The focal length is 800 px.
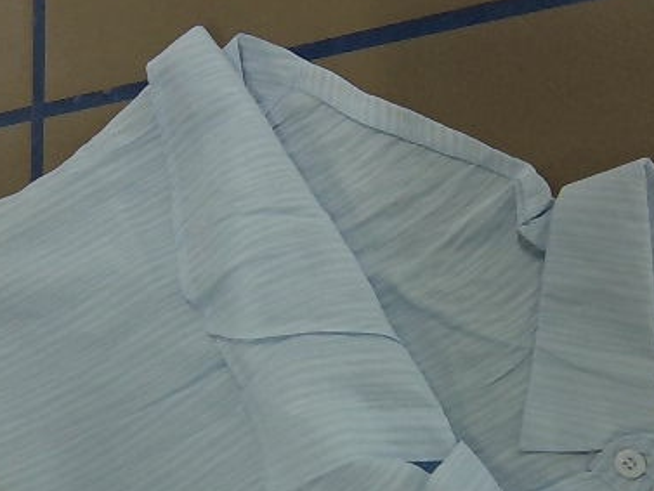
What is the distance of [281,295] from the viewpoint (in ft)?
1.294

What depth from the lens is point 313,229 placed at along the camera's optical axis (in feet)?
1.313

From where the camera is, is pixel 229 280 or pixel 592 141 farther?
pixel 229 280

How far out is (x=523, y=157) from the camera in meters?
0.377

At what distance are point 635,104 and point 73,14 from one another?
0.337m

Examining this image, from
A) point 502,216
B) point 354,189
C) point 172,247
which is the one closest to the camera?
point 502,216

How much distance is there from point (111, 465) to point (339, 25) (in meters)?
0.264

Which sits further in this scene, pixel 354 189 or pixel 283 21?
pixel 283 21

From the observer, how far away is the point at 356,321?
0.380 metres

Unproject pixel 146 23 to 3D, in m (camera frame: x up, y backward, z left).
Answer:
(0.131, -0.480, 0.107)

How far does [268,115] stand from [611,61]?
0.570 feet

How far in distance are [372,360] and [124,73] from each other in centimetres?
23.6

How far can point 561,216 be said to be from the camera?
0.357 meters

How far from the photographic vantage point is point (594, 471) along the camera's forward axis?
336 millimetres

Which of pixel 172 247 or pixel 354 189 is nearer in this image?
pixel 354 189

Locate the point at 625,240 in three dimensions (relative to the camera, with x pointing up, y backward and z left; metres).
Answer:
(0.002, -0.344, -0.127)

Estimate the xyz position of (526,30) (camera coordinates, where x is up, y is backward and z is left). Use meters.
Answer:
(0.101, -0.386, -0.094)

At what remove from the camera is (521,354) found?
35.9 cm

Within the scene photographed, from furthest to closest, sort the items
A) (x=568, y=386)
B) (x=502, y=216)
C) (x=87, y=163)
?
1. (x=87, y=163)
2. (x=502, y=216)
3. (x=568, y=386)

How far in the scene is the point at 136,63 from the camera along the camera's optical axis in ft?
1.568

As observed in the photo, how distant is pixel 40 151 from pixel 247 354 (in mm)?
202

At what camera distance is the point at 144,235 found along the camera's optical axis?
1.471ft

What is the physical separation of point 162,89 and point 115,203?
0.070 meters
